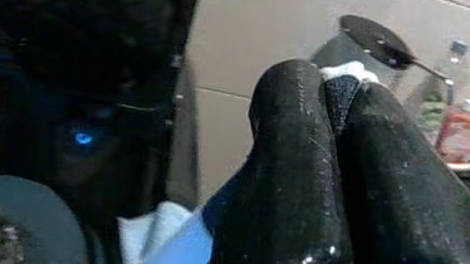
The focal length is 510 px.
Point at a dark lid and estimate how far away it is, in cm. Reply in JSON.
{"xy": [375, 38], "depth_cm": 81.7}
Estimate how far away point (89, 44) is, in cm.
45.3
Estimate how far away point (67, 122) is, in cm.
53.0
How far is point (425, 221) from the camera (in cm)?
5.8
